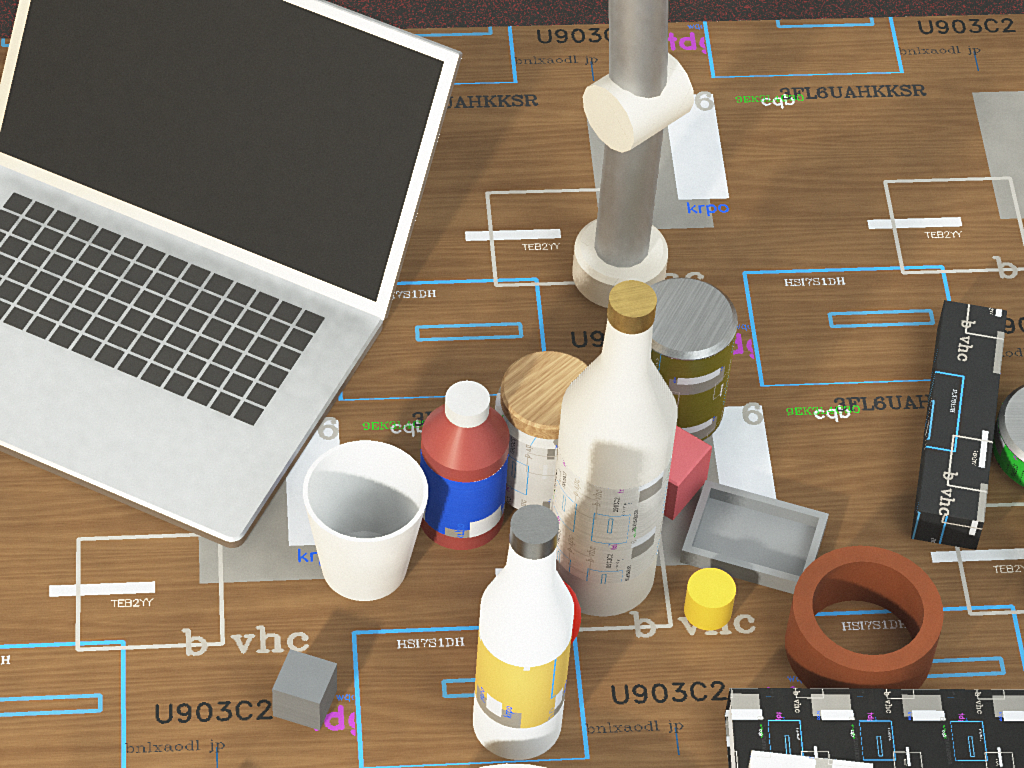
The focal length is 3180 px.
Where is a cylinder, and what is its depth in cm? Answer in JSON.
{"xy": [709, 599], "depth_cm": 218.1}
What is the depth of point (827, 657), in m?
2.132
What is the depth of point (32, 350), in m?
2.306
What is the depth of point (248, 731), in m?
2.132
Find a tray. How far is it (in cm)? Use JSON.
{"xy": [753, 536], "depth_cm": 224.5}
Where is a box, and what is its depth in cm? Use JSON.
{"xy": [959, 425], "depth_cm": 227.3}
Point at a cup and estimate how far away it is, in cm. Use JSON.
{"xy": [365, 516], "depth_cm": 222.1}
